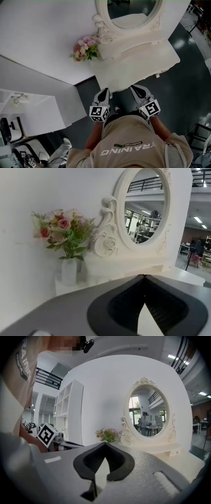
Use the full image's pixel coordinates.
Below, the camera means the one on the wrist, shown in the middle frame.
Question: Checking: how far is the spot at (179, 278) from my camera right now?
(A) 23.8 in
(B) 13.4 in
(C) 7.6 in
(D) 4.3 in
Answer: (A) 23.8 in

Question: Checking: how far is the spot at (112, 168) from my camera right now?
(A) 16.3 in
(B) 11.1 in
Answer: (A) 16.3 in

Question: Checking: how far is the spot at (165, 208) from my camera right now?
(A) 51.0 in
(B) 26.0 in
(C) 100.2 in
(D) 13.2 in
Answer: (B) 26.0 in

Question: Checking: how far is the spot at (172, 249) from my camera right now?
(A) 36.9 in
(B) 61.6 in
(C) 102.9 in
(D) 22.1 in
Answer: (A) 36.9 in

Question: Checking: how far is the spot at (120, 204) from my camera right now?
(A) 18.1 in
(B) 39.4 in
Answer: (A) 18.1 in

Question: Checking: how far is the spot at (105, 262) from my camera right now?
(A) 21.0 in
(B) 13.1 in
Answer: (A) 21.0 in

